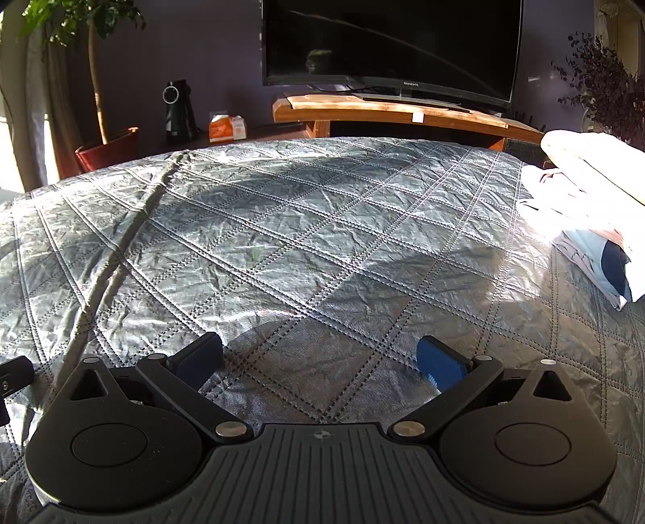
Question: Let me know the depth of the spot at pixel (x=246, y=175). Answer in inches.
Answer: about 13.4 in

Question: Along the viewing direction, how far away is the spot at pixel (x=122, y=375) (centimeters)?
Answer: about 7.3 cm

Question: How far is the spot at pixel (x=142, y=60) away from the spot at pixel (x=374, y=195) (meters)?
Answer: about 1.277 m

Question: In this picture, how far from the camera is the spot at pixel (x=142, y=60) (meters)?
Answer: about 0.864 m

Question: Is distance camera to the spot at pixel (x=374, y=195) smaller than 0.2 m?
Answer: no

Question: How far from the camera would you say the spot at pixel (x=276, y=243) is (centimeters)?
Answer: about 23.2 cm

